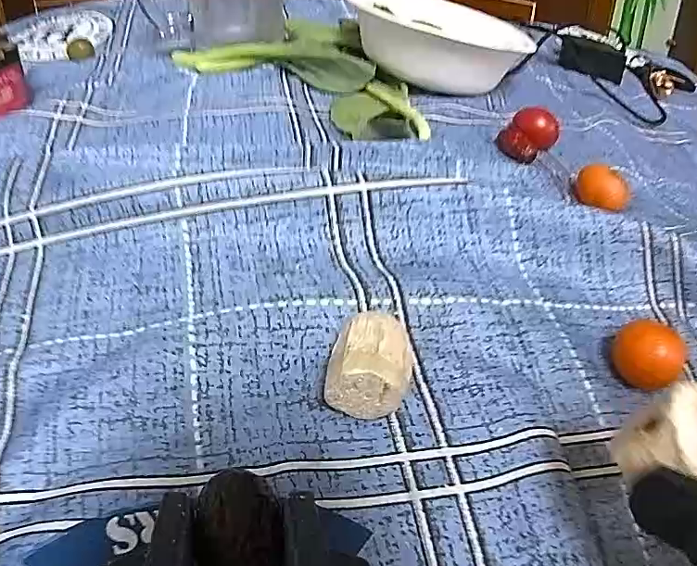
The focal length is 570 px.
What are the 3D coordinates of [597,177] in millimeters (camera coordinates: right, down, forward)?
(149, -65, 313)

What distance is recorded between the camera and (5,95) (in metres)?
0.341

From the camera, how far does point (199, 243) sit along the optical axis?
25.8cm

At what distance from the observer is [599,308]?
0.258 m

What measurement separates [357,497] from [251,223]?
0.141 m

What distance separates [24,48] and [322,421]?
0.477 metres

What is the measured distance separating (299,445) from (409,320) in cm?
7.4

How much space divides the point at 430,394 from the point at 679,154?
36.9 centimetres

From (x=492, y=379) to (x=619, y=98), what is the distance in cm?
41.8

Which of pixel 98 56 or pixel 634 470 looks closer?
pixel 634 470

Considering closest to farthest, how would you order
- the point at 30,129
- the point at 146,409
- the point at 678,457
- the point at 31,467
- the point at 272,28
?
the point at 678,457, the point at 31,467, the point at 146,409, the point at 30,129, the point at 272,28

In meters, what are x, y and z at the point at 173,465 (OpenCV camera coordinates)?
(-0.056, 0.059, 0.173)

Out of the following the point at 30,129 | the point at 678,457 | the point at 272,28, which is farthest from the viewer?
the point at 272,28

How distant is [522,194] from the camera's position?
272 mm

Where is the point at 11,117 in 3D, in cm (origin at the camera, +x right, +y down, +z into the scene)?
(-21.5, -11.8, 31.9)

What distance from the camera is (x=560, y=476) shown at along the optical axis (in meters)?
0.185

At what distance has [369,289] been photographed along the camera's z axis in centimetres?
24.1

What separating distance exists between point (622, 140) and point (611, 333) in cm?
23.8

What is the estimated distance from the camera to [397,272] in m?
0.255

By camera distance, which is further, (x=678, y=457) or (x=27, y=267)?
(x=27, y=267)

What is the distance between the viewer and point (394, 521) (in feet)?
0.551

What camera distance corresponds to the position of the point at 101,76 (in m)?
0.409

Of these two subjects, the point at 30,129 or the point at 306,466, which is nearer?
the point at 306,466
